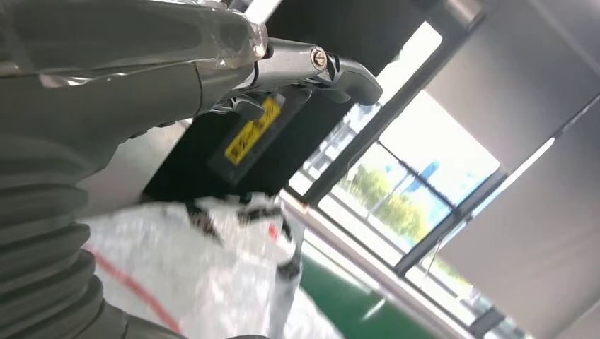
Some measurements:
<question>How far is pixel [252, 201] to pixel [299, 95] in millimeters? Number only.</question>
<answer>143</answer>
<question>Tell me the distance from the viewpoint to pixel [252, 201]. In millimeters, please. Number only.</question>
<answer>383</answer>
<question>i need the depth for pixel [299, 95]
In millimeters, please. Number only.</question>
<answer>341</answer>
